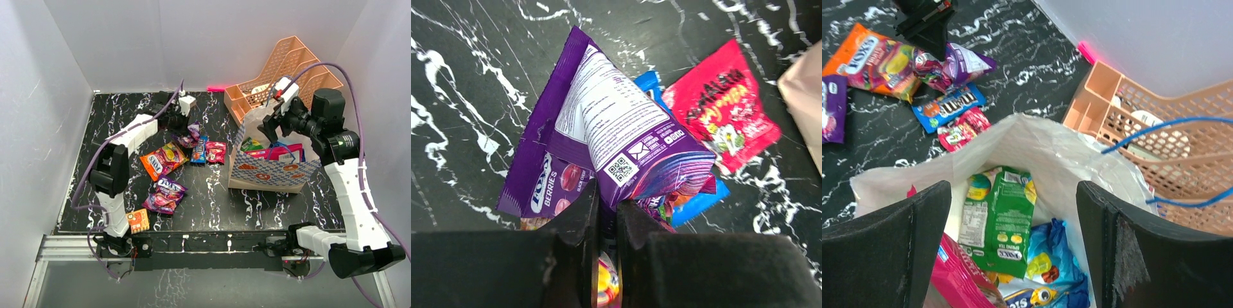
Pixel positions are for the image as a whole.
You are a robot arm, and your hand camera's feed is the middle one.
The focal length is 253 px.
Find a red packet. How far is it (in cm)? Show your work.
Position in the image: (725, 109)
Endpoints: (696, 66), (760, 153)
Size in the image = √((760 - 696)² + (153 - 66)²) = 108 px
True size ≈ 10.2 cm
Depth = focal length · true size / size in the image = 253 · 10.2 / 108 = 23.9 cm
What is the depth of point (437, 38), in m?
0.20
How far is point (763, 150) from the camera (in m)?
0.25
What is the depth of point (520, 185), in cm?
17.5
